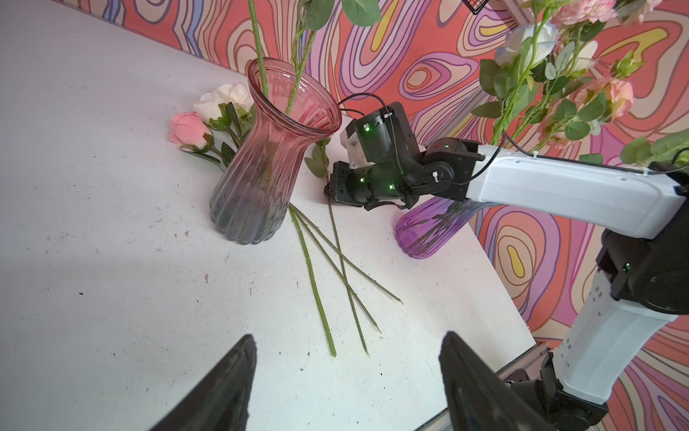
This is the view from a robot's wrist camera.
Move the end effector until it points at the pink rose @ <187, 128> — how far in each direction, sideways and vertical?
Left: 23.7 centimetres, then up: 3.0 centimetres
How far should the hand move laterally to line up with the purple vase @ <431, 223>?
Right: 18.4 centimetres
Sideways adjustment for the stem @ <314, 297>?
Left: 4.6 centimetres
Would the hand remain short of the purple vase @ <431, 223> following a 70 centimetres forward move along its axis?
No
